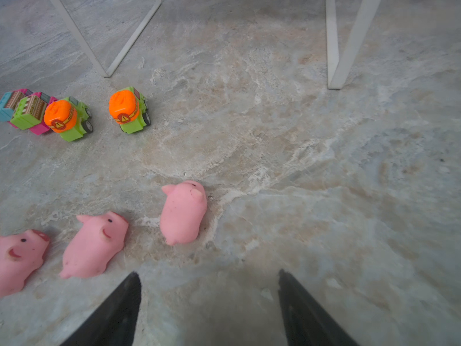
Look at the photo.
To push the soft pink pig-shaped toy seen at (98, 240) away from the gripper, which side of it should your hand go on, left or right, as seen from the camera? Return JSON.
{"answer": "right"}
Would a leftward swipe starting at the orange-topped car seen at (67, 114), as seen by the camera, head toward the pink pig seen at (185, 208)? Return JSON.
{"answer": "no"}
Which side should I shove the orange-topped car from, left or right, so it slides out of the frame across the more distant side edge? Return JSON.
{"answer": "left"}
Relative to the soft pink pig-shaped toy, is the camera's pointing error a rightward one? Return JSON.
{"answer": "yes"}
